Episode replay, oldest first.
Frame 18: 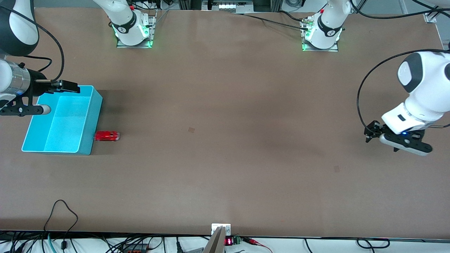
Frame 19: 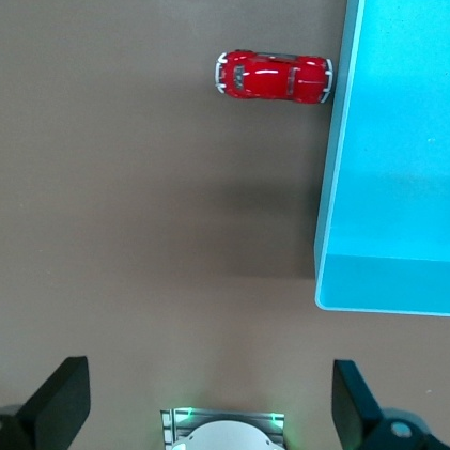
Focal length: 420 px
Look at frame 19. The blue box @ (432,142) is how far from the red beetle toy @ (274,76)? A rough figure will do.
Just about 19 cm.
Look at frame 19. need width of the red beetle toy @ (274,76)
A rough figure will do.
Maybe 4 cm.
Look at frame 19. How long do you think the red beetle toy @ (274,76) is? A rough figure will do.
I'd say 12 cm.
